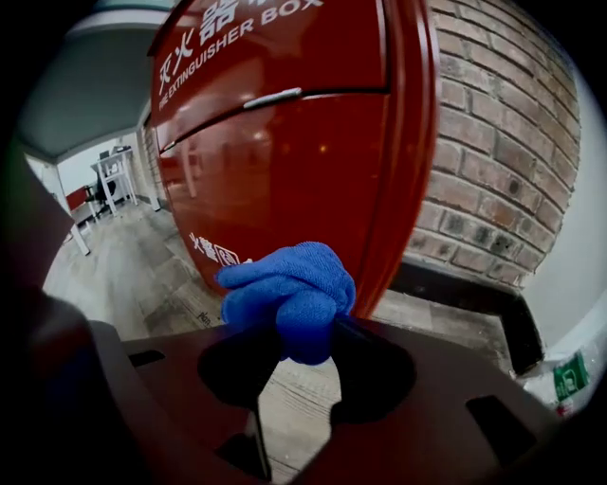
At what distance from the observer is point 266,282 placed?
87mm

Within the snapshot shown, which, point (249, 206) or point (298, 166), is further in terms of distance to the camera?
point (249, 206)

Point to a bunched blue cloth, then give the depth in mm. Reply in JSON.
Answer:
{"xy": [290, 288], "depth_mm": 86}

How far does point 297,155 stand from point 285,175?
0.014 metres

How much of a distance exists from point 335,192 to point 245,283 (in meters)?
0.083

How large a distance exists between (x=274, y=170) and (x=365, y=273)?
8.6 cm

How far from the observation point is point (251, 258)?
137mm

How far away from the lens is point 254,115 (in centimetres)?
6.3

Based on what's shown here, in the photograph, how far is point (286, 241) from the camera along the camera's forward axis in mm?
104

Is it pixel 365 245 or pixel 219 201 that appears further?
pixel 219 201

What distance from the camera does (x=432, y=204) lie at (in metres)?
0.213

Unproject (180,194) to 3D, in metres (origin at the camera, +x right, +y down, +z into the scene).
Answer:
(-0.167, -0.065, 0.149)

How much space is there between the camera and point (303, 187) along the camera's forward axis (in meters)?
0.077

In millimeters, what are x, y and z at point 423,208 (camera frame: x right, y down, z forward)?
(221, -66, 225)

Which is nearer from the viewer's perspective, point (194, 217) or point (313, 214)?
point (313, 214)

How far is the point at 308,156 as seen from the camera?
0.220ft

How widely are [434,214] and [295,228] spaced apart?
285 millimetres

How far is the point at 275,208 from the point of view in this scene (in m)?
0.093
